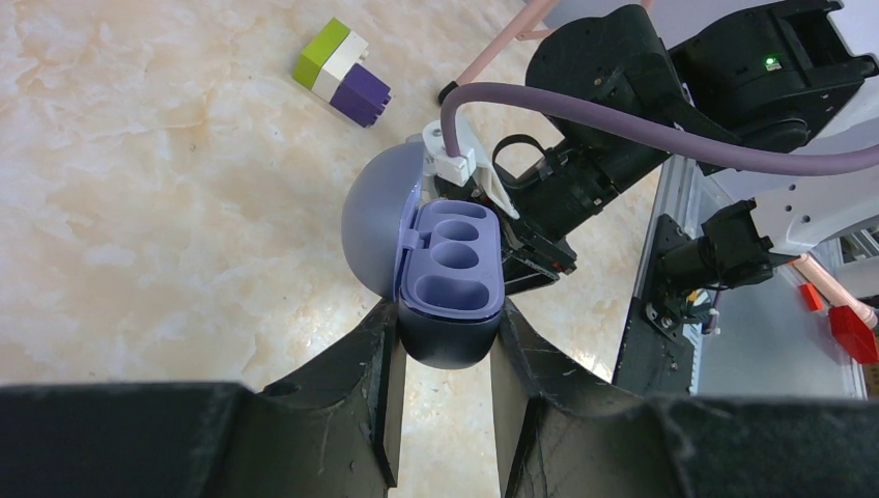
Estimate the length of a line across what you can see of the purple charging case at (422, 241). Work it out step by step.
Real size ≈ 5.8 cm
Endpoints: (369, 163), (492, 342)
Size in pixels = √((492 - 369)² + (342 - 163)²) = 217 px
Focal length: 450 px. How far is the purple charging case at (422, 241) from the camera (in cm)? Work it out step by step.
Depth = focal length · real size / size in pixels = 450 · 5.8 / 217 = 12.0 cm
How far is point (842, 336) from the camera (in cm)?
83.3
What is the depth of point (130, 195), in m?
0.294
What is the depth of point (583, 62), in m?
0.236
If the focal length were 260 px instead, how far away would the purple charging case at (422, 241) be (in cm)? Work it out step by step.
Depth = focal length · real size / size in pixels = 260 · 5.8 / 217 = 6.9 cm
